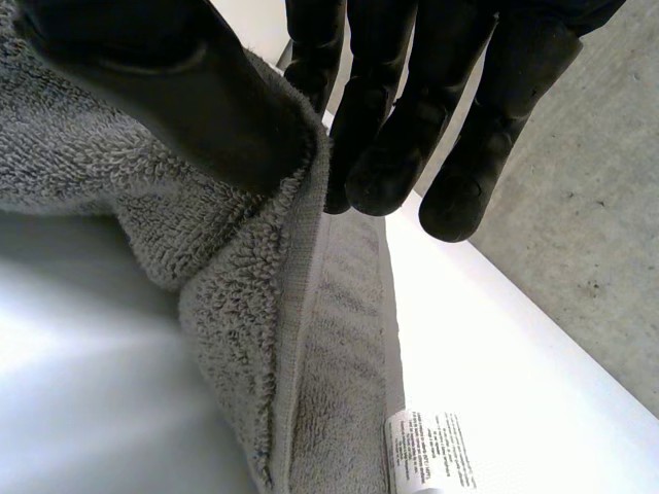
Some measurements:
> Which one is deeper in the image, the point at column 274, row 21 or the point at column 605, row 433? Tell me briefly.
Probably the point at column 274, row 21.
> As seen in the photo, which lies farther from the camera: the point at column 584, row 202 or the point at column 452, row 283? Tell me briefly.
The point at column 584, row 202 is more distant.
> The point at column 588, row 56 is less than 30 cm from camera, true? Answer yes or no.
No
> Work out how far the point at column 510, row 463 is from the camera's viewpoint. Answer in centimeters. Tell me briefly.
That's 28.2 cm.
> Estimate the real-world distance between the point at column 584, row 202 and the point at column 589, row 141. Answer in centimeters. Tell me briefly.
Approximately 8.7 cm.
